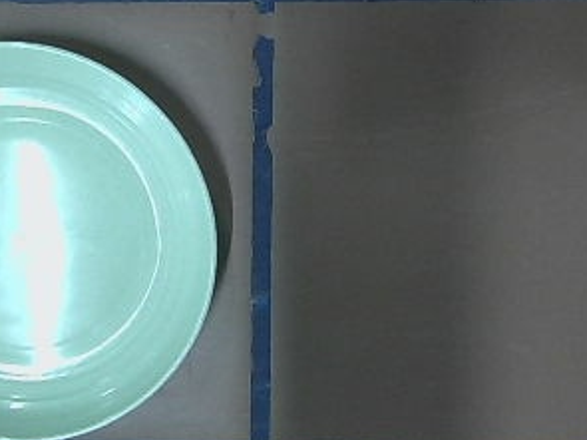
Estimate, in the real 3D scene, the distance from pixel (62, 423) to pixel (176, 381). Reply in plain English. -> I'd say 2.5 in.
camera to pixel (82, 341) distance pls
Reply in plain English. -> Looks like 18.9 in.
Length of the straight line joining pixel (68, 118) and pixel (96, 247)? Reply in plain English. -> Straight line: 2.7 in.
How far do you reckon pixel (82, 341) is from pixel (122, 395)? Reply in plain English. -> Around 1.4 in.
